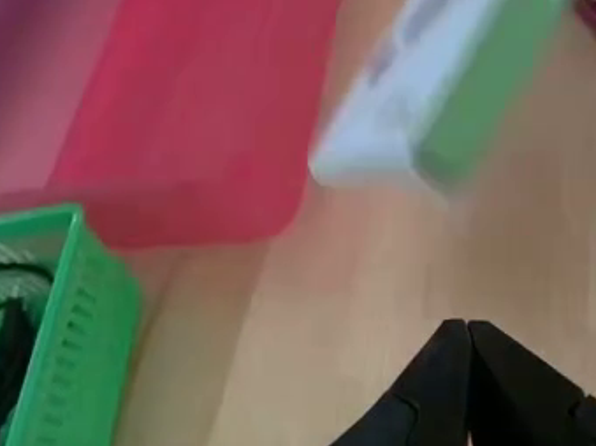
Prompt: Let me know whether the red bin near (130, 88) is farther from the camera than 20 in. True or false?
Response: false

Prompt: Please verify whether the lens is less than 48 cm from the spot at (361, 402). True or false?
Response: true

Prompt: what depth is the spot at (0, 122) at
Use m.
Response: approximately 0.339 m

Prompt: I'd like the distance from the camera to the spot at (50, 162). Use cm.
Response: approximately 36.0 cm

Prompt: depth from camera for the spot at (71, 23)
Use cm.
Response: approximately 38.7 cm

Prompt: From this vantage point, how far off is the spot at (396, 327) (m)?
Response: approximately 0.221 m

